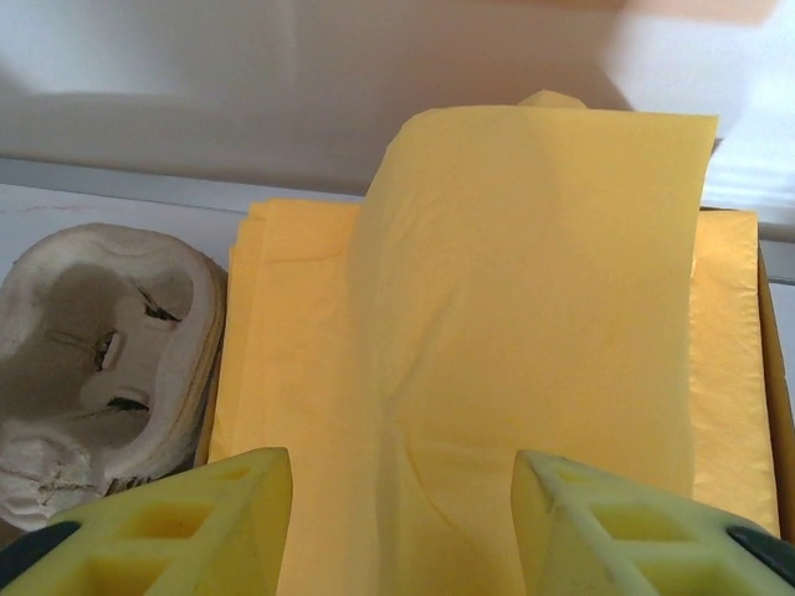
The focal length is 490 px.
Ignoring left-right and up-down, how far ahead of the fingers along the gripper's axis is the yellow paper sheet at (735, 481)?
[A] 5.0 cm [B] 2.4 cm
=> A
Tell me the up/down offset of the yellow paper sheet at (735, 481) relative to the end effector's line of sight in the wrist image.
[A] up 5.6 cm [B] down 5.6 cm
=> B
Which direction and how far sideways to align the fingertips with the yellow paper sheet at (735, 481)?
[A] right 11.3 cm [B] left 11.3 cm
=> A
